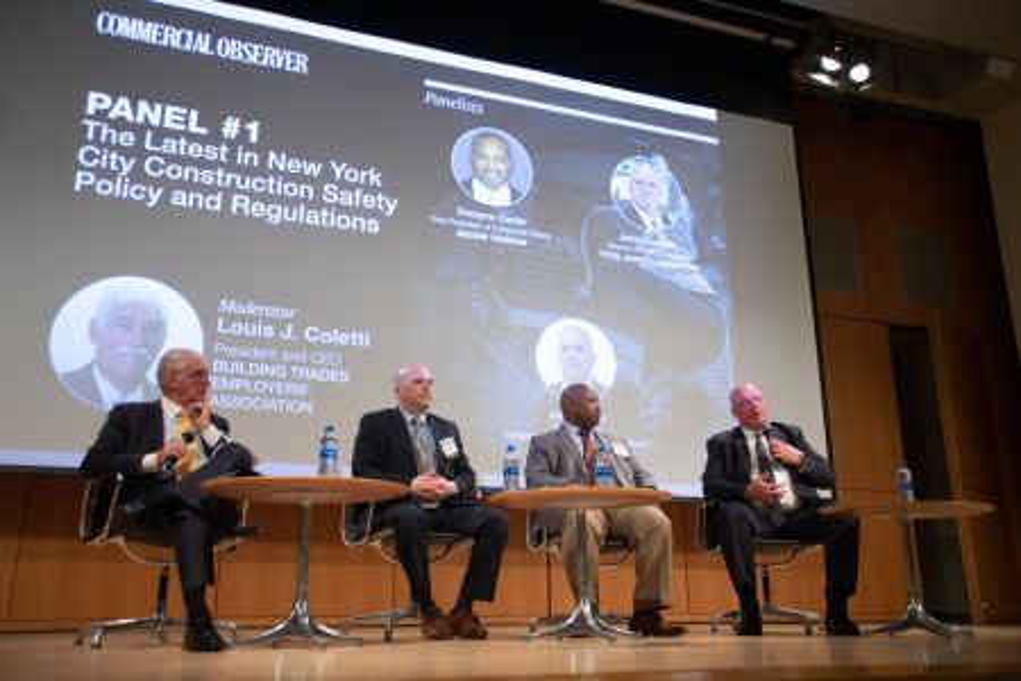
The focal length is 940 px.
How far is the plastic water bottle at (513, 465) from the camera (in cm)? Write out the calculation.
Edge pixels: (510, 441), (513, 490)
True size ~ 20.0 cm
Size in the image = sqrt((513 - 510)**2 + (490 - 441)**2) = 49 px
Depth = focal length * true size / size in the image = 940 * 20.0 / 49 = 383.7 cm
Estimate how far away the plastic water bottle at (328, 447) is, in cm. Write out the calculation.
Edge pixels: (328, 424), (328, 476)
True size ~ 17.5 cm
Size in the image = 476 - 424 = 52 px
Depth = focal length * true size / size in the image = 940 * 17.5 / 52 = 316.3 cm
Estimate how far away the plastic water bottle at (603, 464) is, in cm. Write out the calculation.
Edge pixels: (603, 446), (605, 486)
True size ~ 15.4 cm
Size in the image = sqrt((605 - 603)**2 + (486 - 446)**2) = 40 px
Depth = focal length * true size / size in the image = 940 * 15.4 / 40 = 361.9 cm
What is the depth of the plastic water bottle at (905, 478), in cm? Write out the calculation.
Edge pixels: (903, 459), (907, 501)
True size ~ 17.6 cm
Size in the image = sqrt((907 - 903)**2 + (501 - 459)**2) = 42 px
Depth = focal length * true size / size in the image = 940 * 17.6 / 42 = 393.9 cm
